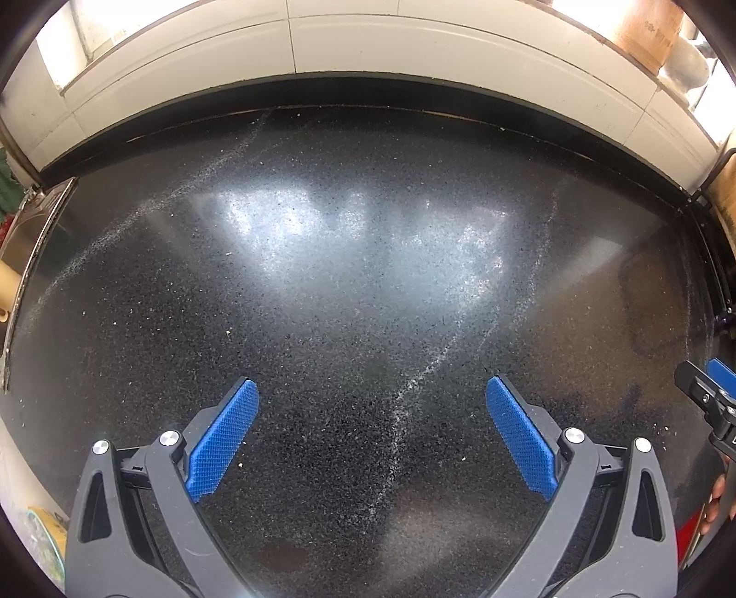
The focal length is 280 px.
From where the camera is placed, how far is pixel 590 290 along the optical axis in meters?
0.17

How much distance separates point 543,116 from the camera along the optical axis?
0.22 m

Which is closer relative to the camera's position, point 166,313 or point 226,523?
point 226,523

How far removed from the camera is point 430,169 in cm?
21.0

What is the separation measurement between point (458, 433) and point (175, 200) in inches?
10.88

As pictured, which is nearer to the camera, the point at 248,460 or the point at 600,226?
the point at 248,460

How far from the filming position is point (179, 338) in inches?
5.94

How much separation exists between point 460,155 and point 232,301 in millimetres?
218

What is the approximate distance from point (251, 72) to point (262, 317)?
271 mm

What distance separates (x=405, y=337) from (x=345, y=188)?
0.12 meters

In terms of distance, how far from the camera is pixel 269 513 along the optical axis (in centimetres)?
11.6

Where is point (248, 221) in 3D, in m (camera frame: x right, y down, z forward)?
(-0.087, -0.057, 0.184)

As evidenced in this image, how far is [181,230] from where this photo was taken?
7.15 inches

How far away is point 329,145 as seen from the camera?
21.8 cm

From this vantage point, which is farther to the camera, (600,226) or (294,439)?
(600,226)

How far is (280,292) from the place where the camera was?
0.17 metres

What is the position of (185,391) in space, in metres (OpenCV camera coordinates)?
(-0.112, 0.054, 0.139)
